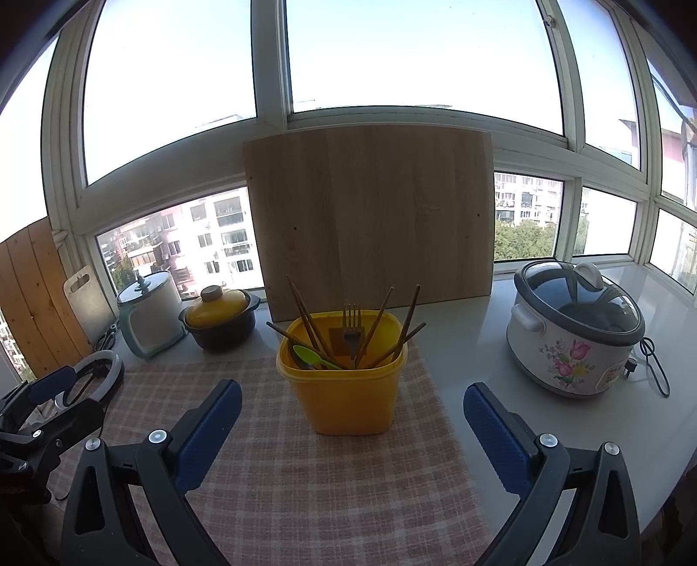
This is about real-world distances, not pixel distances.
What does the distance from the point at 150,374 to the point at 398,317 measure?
0.576 meters

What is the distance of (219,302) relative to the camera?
19.91 inches

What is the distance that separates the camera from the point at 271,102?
1.421 feet

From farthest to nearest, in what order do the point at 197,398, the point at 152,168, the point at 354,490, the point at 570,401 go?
the point at 152,168, the point at 197,398, the point at 570,401, the point at 354,490

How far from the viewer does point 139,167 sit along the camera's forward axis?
1.458ft

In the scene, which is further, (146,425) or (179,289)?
(179,289)

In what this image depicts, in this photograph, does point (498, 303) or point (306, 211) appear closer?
point (306, 211)

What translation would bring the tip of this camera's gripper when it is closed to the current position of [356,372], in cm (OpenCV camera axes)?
(0.5, 3.3, 12.8)

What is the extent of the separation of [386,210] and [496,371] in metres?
0.379

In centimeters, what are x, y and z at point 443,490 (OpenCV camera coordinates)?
(11.1, 22.6, 25.0)

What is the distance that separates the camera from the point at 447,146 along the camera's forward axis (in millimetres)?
481

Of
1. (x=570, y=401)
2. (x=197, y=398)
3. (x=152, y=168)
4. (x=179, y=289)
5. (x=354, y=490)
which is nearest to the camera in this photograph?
(x=354, y=490)

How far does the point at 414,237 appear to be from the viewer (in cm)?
55.8

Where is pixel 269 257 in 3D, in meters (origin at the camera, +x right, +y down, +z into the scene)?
(-0.173, -0.095, 0.548)

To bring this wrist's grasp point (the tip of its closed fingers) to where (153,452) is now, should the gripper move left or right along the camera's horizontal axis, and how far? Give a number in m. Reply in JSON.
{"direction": "left", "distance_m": 0.060}

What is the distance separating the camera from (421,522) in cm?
21.7

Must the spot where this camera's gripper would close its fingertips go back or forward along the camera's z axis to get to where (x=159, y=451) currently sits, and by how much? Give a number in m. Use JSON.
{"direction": "back", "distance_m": 0.074}

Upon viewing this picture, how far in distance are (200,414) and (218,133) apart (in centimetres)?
60.0

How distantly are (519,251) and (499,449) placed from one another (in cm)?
86.8

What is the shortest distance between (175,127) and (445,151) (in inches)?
25.12

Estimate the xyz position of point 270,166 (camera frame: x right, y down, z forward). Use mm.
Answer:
(-162, -274, 472)

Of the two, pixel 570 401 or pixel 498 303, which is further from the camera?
pixel 498 303

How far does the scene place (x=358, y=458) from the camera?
1.008ft

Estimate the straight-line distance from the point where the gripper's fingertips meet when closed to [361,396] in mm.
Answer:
163

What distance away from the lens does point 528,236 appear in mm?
720

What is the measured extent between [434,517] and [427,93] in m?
0.827

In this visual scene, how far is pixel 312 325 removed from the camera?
1.143ft
